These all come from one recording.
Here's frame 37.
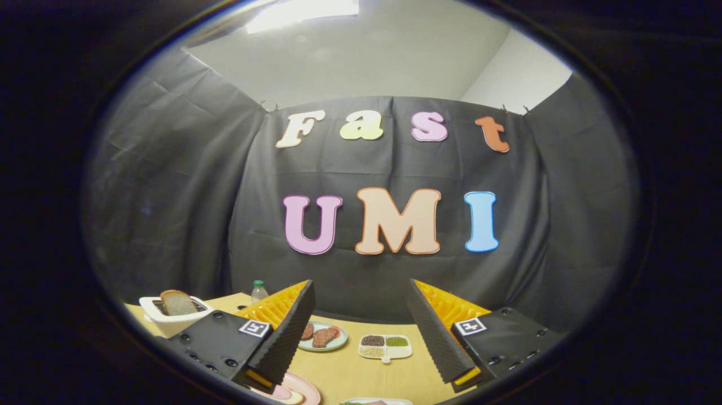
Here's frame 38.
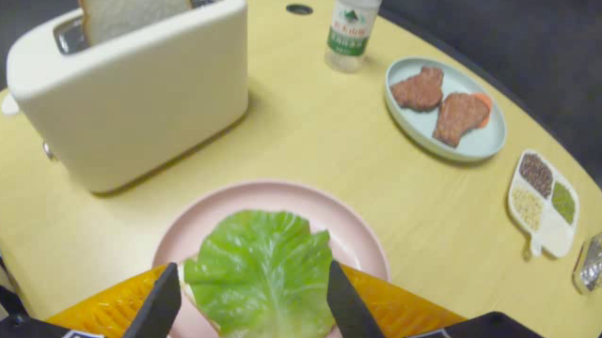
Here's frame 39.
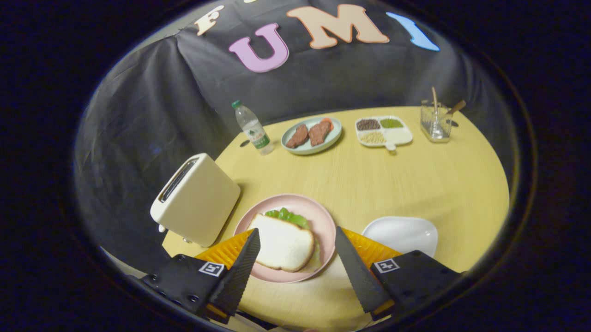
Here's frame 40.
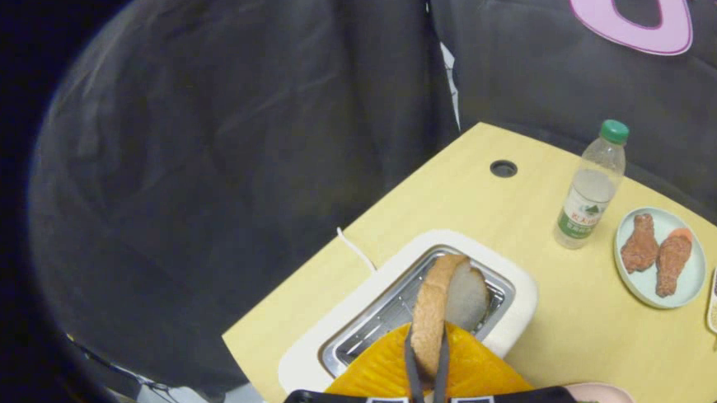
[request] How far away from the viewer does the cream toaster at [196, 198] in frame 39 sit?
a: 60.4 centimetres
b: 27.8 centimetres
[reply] b
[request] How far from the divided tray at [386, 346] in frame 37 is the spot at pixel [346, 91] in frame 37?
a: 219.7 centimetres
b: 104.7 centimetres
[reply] a
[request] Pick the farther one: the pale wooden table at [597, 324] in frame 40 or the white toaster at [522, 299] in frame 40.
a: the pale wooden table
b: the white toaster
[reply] a
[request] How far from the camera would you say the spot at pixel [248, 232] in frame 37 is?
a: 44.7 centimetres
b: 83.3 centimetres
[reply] b
